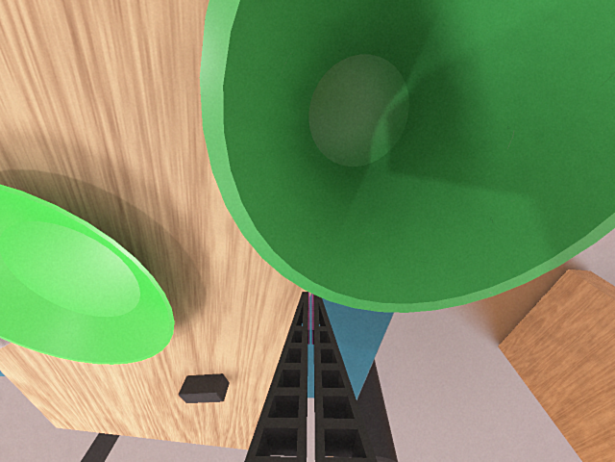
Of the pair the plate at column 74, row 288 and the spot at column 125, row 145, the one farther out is the plate at column 74, row 288.
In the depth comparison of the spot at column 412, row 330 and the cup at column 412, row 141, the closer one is the cup at column 412, row 141.
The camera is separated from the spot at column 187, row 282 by 156 millimeters.
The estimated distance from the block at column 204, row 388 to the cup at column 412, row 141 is 266 millimeters.
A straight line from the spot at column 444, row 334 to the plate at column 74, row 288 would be 1461 millimeters long.
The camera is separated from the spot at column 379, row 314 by 168 millimeters.
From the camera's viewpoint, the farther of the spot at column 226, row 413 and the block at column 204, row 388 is the spot at column 226, row 413.
